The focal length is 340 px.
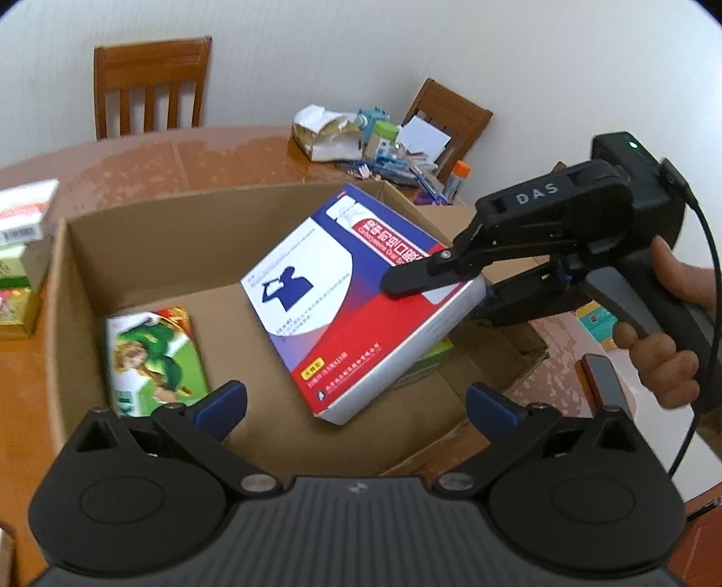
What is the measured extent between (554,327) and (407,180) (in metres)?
0.34

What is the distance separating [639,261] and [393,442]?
20.7cm

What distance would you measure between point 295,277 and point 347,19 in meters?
1.17

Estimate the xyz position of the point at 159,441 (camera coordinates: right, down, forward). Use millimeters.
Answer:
(-58, 38, 78)

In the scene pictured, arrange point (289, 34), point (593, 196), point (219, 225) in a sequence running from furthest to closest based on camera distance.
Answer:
point (289, 34)
point (219, 225)
point (593, 196)

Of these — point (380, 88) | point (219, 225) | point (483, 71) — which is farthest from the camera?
point (380, 88)

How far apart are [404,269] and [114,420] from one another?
151mm

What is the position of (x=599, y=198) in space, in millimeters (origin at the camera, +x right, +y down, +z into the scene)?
(108, -50, 120)

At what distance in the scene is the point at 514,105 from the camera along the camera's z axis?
958mm

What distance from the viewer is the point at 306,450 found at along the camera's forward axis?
8.46 inches

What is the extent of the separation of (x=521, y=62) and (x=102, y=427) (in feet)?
4.45

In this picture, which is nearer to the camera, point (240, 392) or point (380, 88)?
point (240, 392)

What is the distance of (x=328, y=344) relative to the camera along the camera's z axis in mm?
186

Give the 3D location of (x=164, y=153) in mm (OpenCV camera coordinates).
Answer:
(-301, -234, 407)

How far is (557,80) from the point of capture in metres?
0.79

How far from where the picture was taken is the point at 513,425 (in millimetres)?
95

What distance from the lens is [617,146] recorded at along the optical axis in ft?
0.47

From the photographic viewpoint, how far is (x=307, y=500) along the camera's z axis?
0.05 m

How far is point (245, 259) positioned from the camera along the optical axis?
27.9 centimetres

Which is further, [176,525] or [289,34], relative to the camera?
[289,34]

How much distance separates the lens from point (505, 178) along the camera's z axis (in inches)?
43.03

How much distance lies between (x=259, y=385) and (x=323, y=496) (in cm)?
19.6

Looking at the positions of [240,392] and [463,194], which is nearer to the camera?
[240,392]
